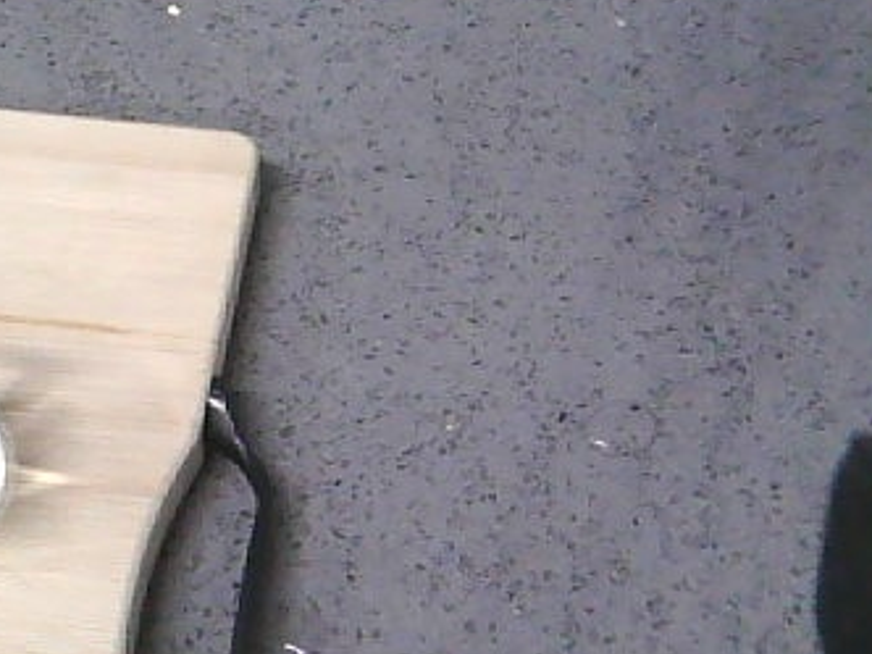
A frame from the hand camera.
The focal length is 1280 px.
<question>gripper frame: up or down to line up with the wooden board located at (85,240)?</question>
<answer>down</answer>
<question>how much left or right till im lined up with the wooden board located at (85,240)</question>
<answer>8.7 centimeters to the left</answer>
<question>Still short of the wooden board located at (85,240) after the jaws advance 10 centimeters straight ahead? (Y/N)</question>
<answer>Y</answer>
